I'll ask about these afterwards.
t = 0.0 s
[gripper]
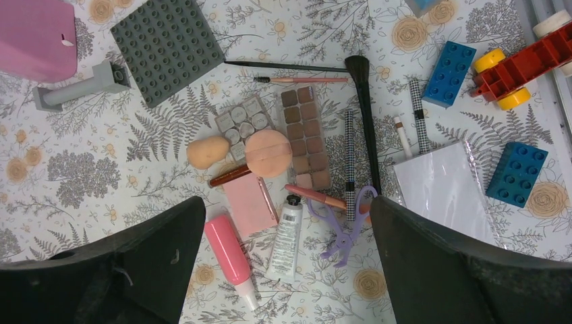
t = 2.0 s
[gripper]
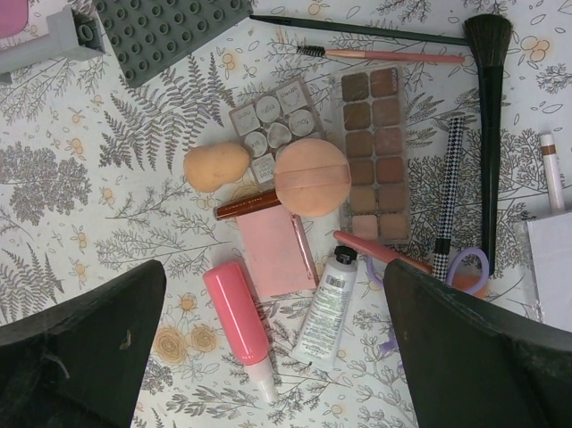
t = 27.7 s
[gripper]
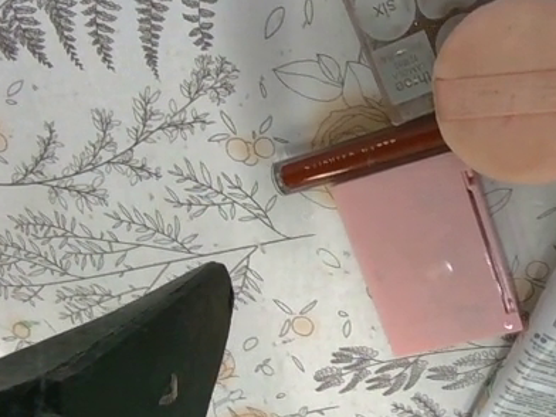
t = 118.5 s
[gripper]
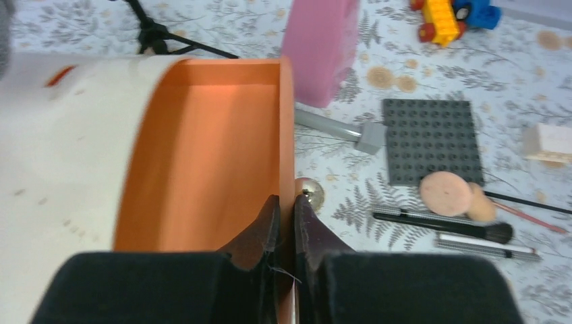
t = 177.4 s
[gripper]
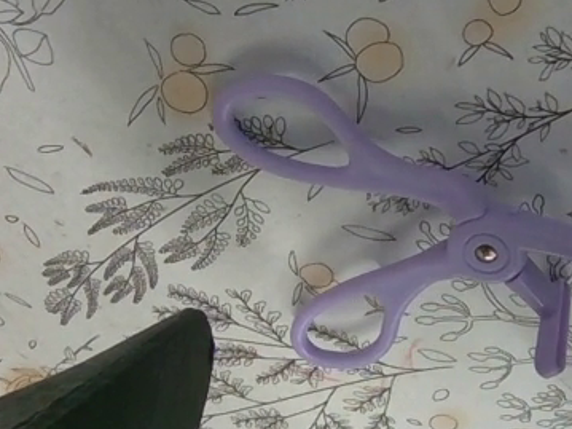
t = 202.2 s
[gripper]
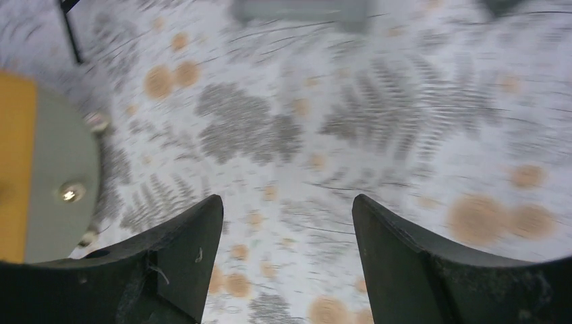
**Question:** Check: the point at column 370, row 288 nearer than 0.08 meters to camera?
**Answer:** No.

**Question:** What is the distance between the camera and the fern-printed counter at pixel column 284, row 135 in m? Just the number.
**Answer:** 0.306

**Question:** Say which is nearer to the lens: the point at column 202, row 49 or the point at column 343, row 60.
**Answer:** point at column 343, row 60

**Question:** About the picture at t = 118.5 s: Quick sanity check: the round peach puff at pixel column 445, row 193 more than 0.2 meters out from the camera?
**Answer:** Yes.

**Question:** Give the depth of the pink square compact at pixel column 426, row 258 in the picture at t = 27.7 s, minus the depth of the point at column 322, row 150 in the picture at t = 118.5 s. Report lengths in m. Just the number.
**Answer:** -0.186

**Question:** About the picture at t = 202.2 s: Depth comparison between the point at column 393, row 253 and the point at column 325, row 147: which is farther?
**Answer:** point at column 325, row 147

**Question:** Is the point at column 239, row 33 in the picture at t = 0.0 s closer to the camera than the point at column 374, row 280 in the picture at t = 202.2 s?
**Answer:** No.

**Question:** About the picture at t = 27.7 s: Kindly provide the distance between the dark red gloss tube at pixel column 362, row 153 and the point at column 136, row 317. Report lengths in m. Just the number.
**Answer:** 0.120

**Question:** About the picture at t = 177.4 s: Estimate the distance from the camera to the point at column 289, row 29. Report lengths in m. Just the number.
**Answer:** 0.155

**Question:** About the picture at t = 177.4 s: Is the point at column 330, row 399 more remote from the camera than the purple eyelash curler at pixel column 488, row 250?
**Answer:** Yes.

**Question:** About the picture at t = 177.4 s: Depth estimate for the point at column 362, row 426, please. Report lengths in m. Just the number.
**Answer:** 0.226

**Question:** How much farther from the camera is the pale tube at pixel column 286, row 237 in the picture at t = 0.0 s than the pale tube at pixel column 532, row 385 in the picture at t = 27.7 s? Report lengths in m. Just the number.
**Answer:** 0.144

